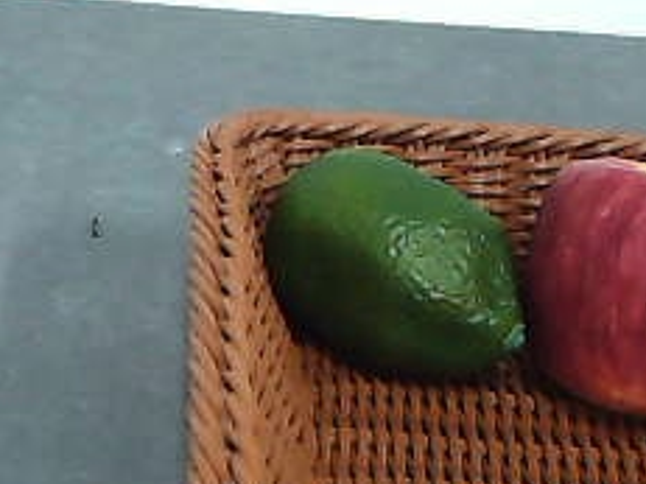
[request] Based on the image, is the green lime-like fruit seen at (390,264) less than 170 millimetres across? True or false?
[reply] True.
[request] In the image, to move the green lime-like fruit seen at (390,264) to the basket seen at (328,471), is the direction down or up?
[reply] Down.
